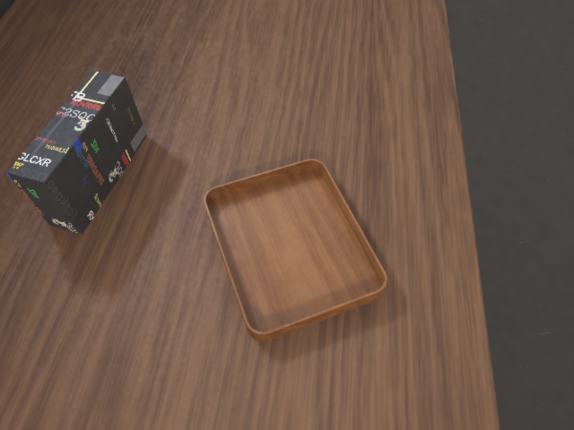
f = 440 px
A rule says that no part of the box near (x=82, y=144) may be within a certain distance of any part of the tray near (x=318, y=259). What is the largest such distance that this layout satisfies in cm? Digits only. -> 11.3
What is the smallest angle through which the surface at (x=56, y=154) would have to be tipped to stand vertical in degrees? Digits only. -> 90
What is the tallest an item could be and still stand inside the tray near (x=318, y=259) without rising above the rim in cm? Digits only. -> 1.8
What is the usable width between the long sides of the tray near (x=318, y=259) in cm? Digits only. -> 13.9
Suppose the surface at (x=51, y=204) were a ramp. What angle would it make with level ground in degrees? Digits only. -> 90
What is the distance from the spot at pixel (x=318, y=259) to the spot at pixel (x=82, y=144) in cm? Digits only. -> 26.4
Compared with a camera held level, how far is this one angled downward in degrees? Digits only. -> 57
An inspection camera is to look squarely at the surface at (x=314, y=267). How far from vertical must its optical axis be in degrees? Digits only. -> 0
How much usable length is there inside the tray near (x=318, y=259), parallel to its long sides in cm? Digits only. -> 17.2
